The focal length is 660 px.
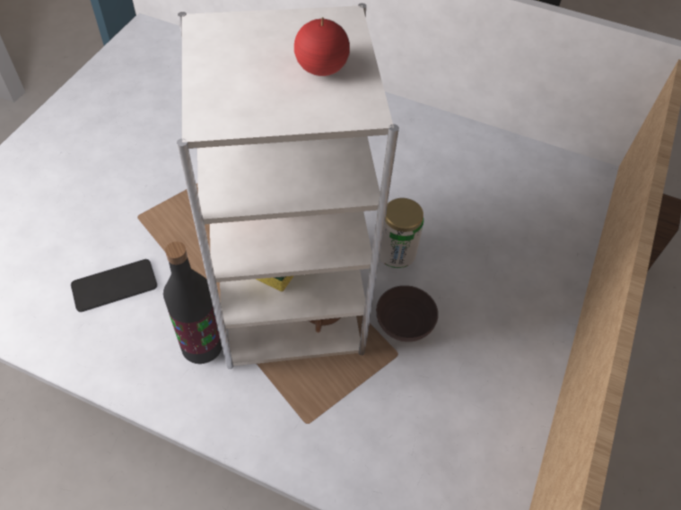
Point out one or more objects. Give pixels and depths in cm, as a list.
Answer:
- bottle (190,308): 104.5 cm
- jar (401,232): 124.0 cm
- bowl (406,313): 127.2 cm
- phone (113,285): 127.6 cm

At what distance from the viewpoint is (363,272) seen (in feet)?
4.352

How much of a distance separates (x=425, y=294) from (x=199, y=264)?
1.475 ft

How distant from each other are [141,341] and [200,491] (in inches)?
33.65

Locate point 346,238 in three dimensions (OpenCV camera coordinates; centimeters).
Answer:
(1.0, -2.5, 101.3)

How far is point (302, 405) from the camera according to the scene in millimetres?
1159

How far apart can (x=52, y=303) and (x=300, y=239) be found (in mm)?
557

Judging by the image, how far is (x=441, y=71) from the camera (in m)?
1.526

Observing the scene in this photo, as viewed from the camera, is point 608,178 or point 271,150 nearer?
point 271,150

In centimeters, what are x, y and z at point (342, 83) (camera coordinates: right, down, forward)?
(0.2, -20.7, 80.3)

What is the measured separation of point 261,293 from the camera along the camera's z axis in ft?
3.651

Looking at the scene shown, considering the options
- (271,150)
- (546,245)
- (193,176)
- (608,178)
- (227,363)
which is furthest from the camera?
(608,178)

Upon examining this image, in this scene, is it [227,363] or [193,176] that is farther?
[227,363]

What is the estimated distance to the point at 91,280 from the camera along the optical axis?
50.40 inches

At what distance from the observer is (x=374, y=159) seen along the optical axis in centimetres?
150.6

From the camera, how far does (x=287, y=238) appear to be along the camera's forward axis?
3.310 feet

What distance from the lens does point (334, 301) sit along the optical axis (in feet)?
3.640

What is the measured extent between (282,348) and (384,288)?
0.788 feet
